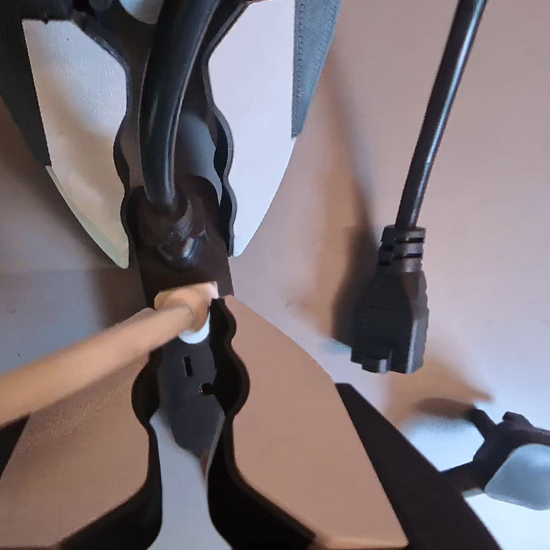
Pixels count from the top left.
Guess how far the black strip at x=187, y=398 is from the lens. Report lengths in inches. About 6.8 in from the camera.
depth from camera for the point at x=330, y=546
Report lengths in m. Depth: 0.060 m.
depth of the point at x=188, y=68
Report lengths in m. 0.083 m, roughly.
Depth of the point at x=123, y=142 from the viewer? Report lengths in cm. Maybe 19.0 cm.
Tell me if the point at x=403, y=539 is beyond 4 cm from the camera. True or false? True.
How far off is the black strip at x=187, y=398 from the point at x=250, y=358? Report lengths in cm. It's about 8.6 cm.
